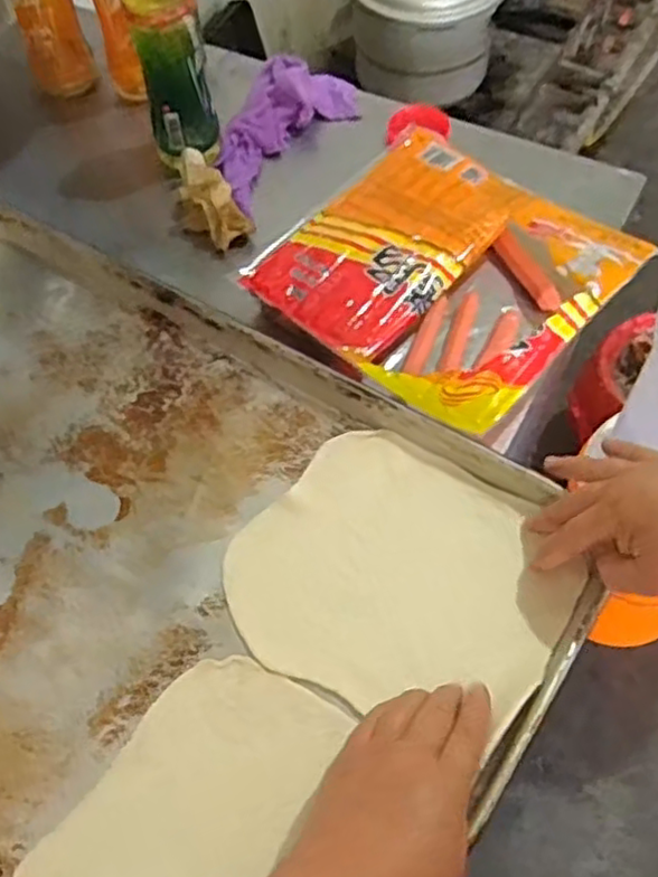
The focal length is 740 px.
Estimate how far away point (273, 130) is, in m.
0.772
